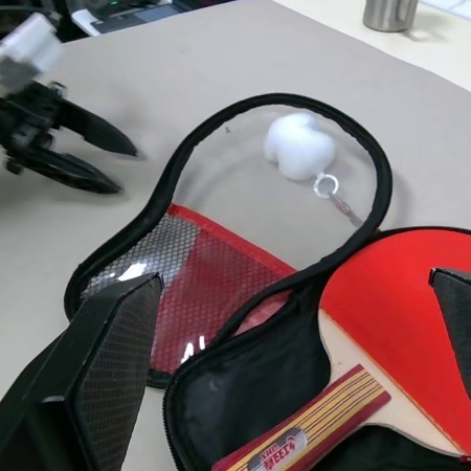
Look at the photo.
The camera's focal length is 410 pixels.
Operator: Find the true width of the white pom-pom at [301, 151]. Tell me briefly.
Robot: The white pom-pom at [301, 151] is roughly 4.8 centimeters across.
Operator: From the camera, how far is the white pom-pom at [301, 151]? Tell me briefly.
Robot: The distance between the lens and the white pom-pom at [301, 151] is 35.6 centimeters.
